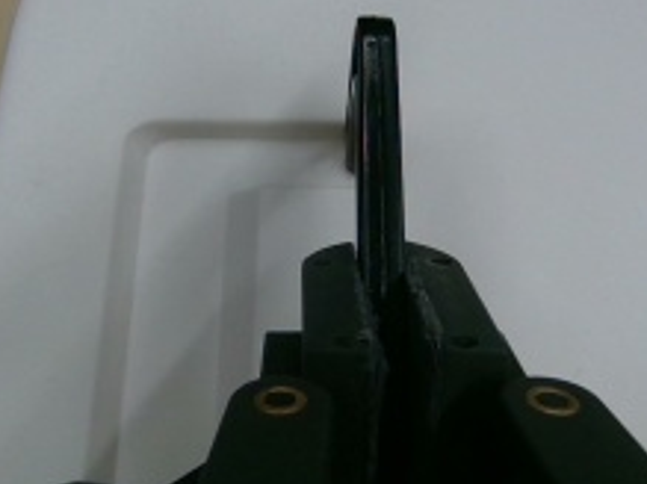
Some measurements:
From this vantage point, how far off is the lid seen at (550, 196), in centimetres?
approx. 15.1 centimetres
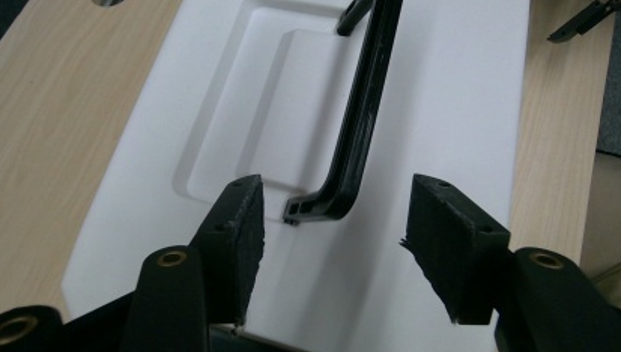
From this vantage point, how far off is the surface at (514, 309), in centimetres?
approx. 6.3 centimetres
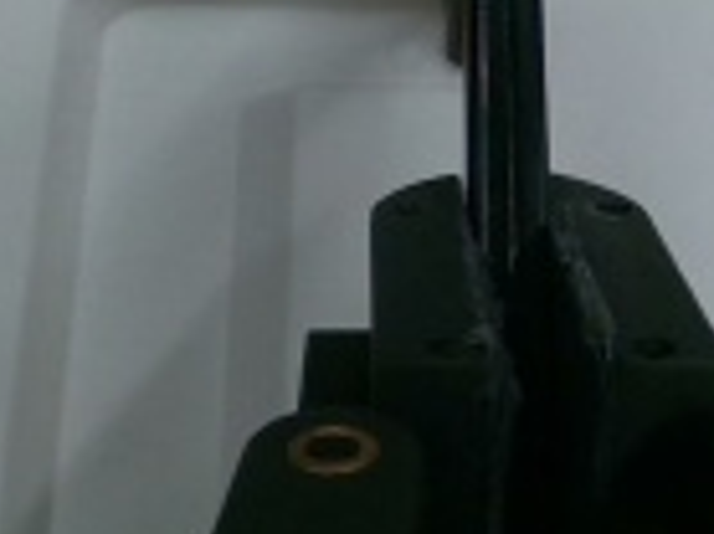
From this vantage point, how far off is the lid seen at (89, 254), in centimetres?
approx. 15.2 centimetres
